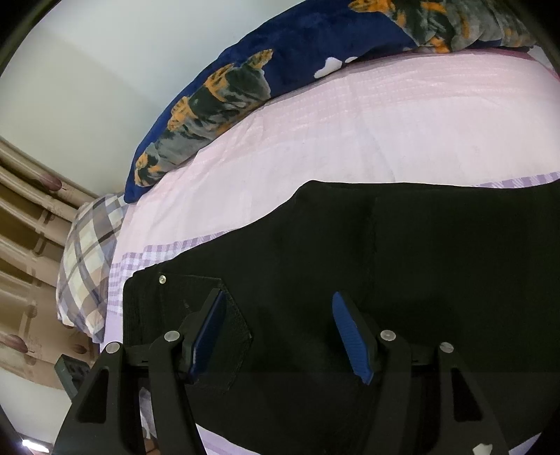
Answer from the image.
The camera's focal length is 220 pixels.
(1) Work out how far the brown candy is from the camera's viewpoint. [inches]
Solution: not in view
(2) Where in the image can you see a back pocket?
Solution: [231, 333]
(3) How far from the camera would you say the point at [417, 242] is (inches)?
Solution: 4.8 inches
